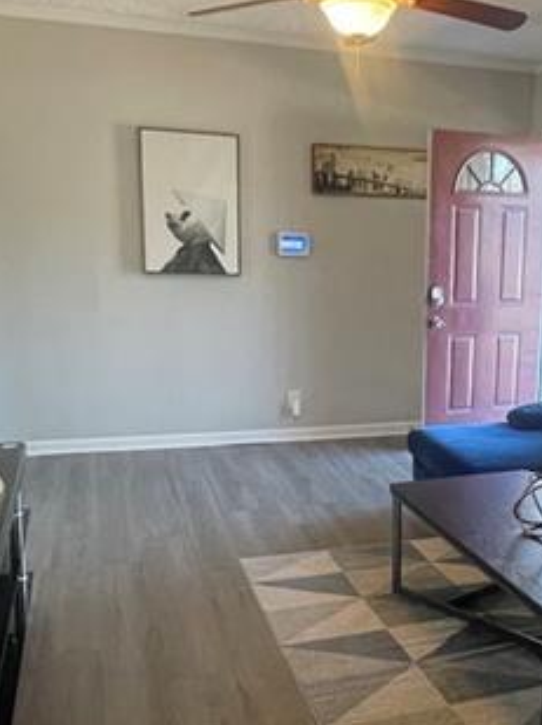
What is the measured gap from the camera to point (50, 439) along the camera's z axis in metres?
5.31

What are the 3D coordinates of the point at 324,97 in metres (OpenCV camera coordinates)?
(0.39, -1.66, 5.40)

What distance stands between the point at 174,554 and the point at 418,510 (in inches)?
50.6

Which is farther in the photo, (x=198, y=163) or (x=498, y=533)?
(x=198, y=163)

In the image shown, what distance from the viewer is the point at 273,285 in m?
5.45

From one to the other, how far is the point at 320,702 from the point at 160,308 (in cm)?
329

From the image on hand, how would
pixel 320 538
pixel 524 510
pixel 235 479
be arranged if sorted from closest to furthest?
1. pixel 524 510
2. pixel 320 538
3. pixel 235 479

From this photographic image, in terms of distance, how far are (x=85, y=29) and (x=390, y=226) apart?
83.4 inches

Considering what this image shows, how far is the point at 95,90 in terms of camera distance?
5143 mm

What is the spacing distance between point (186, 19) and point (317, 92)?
0.87m

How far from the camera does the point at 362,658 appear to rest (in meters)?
2.70

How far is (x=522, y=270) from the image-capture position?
5421mm

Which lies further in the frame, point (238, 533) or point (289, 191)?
point (289, 191)

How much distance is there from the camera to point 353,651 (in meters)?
2.76

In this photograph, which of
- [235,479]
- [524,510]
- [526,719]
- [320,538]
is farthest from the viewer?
[235,479]

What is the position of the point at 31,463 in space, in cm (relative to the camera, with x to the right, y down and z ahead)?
(-139, 64, 517)

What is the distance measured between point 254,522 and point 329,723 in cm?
177

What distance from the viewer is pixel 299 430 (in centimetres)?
560

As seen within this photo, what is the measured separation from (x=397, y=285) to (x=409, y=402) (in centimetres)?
83

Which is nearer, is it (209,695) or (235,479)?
(209,695)

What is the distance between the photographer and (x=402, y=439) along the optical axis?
556cm

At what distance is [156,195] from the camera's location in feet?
17.1

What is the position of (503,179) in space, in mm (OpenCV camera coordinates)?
(1563, -1195, 5340)
